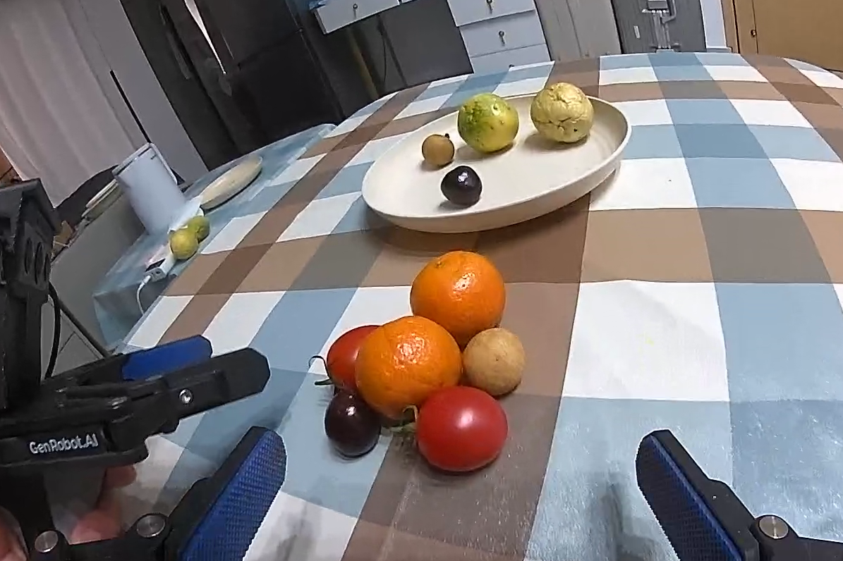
### If the dark purple fruit at x=351, y=424 and the yellow-green fruit at x=488, y=119 swapped places, which one would move leftward in the picture, the yellow-green fruit at x=488, y=119 or the dark purple fruit at x=351, y=424?
the yellow-green fruit

### If a person has spotted the dark purple fruit at x=351, y=424, is looking rightward in the picture the right advice for finding the yellow-green fruit at x=488, y=119?
yes

